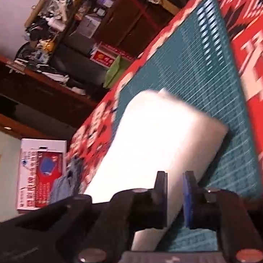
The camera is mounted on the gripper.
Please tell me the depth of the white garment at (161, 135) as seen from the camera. 25cm.
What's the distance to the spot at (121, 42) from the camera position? 196cm.
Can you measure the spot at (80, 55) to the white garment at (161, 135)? 250cm.
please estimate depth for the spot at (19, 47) 249cm.
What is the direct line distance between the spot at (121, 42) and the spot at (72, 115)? 121cm.
